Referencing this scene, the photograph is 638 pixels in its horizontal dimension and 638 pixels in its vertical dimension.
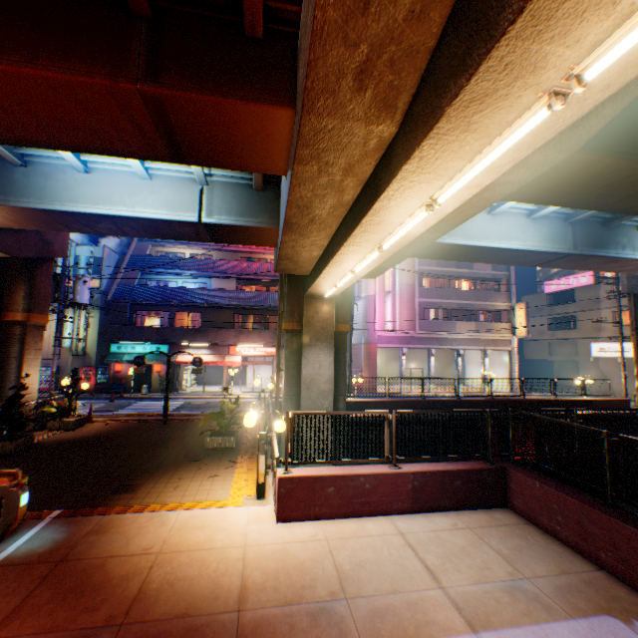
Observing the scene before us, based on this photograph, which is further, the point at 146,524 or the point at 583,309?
the point at 583,309

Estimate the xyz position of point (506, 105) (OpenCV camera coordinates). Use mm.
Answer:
(1972, -2244, 3348)

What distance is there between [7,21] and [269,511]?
9.76 meters

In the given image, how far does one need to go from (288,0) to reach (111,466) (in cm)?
1205

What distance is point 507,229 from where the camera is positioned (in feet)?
40.5

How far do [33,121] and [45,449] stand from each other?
10.5m

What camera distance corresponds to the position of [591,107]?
3.35m

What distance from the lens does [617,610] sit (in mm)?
4535

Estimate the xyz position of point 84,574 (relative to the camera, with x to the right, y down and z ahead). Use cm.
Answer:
(-370, 403, 502)

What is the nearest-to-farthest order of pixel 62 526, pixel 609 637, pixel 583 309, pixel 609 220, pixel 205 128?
1. pixel 609 637
2. pixel 205 128
3. pixel 62 526
4. pixel 609 220
5. pixel 583 309

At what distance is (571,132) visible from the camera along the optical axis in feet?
15.6

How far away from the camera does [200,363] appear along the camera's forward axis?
50.8 ft

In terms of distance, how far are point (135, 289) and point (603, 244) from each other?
2993 centimetres

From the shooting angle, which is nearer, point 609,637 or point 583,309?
point 609,637

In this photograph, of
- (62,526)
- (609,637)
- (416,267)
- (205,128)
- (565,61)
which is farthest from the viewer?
(416,267)

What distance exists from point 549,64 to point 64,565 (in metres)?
9.19

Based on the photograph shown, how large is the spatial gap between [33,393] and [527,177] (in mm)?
19261

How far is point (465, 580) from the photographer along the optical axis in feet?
16.6

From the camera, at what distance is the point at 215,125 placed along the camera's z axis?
5840mm

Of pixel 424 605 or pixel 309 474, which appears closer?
pixel 424 605

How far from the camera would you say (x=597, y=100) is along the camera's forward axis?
3258 mm

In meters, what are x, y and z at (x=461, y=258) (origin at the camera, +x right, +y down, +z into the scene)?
(6.12, -2.60, 13.74)

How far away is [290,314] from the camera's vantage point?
15352 mm
